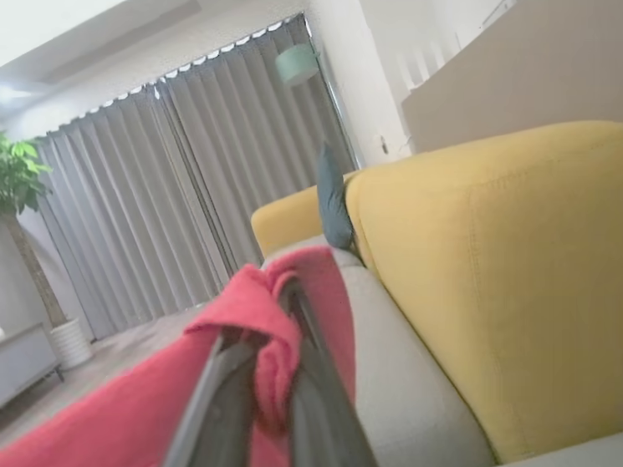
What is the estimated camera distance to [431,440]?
1.949ft

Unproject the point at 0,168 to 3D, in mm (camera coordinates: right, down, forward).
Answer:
(-2362, -504, 2904)

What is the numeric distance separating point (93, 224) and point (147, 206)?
58.9cm

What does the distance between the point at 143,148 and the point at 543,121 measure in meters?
3.586

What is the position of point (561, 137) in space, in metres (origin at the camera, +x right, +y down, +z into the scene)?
(0.299, -0.115, 0.531)

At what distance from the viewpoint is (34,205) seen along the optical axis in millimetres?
3003

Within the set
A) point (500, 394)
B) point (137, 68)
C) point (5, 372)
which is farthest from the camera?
point (137, 68)

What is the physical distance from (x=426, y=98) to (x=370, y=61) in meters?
0.592

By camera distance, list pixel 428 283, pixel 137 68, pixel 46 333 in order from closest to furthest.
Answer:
pixel 428 283, pixel 46 333, pixel 137 68

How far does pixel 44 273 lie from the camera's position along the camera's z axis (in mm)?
3277

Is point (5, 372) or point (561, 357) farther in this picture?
point (5, 372)

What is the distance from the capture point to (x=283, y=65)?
315.5 cm

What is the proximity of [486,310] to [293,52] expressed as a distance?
2.989 metres

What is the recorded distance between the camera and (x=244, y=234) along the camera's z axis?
150.28 inches

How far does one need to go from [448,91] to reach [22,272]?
356.9 centimetres

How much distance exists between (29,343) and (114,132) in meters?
2.055

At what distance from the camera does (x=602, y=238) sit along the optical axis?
1.622 feet

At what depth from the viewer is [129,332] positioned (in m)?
3.706

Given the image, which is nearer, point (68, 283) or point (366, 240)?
point (366, 240)

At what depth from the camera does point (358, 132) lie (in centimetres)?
302.9

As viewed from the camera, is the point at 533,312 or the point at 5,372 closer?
the point at 533,312

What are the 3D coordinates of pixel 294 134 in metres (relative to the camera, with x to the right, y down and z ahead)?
(-0.157, -0.877, 3.729)

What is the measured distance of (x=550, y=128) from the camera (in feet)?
1.851
